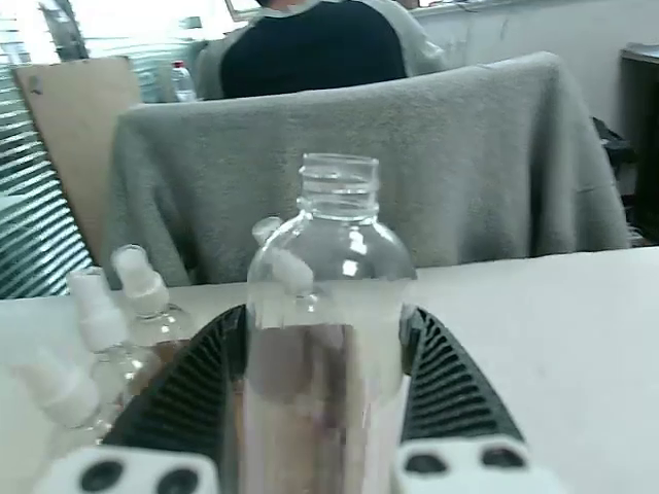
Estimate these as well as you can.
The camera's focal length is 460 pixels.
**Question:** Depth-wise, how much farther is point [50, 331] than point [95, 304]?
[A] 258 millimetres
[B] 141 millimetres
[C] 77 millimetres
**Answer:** [A] 258 millimetres

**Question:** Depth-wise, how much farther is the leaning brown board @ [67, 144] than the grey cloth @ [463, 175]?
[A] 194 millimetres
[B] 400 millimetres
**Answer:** [B] 400 millimetres

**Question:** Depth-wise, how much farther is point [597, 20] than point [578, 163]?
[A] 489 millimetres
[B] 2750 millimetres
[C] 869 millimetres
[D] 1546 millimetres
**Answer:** [C] 869 millimetres

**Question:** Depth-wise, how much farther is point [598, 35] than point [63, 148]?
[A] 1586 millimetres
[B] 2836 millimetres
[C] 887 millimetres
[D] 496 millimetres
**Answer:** [D] 496 millimetres

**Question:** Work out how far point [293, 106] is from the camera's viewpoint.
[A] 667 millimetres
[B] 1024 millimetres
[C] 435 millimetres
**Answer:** [C] 435 millimetres

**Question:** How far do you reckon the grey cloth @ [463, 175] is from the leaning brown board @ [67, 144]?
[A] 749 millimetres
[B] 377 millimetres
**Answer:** [A] 749 millimetres

